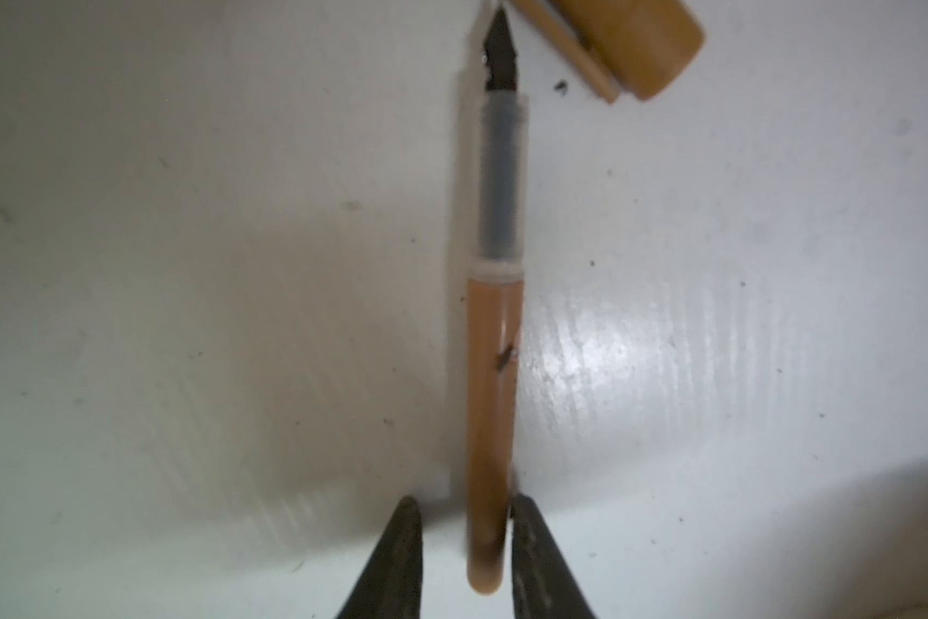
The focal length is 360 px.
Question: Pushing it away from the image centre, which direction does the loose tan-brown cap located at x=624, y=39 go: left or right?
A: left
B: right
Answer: B

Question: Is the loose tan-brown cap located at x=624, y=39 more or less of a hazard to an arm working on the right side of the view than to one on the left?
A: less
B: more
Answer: B

